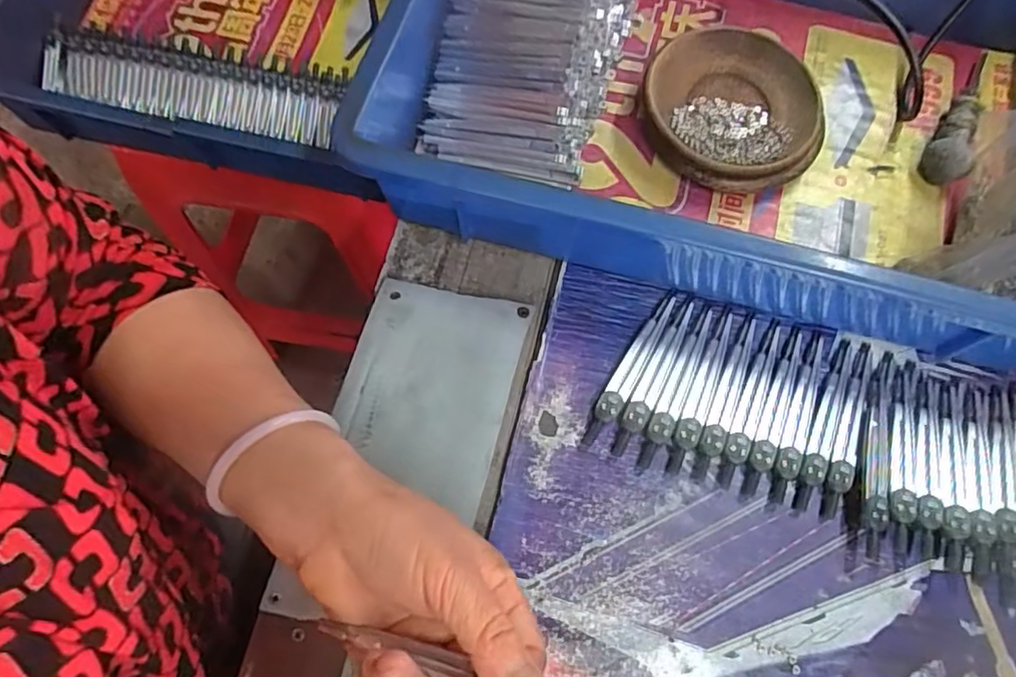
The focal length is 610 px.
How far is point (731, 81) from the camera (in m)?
0.390
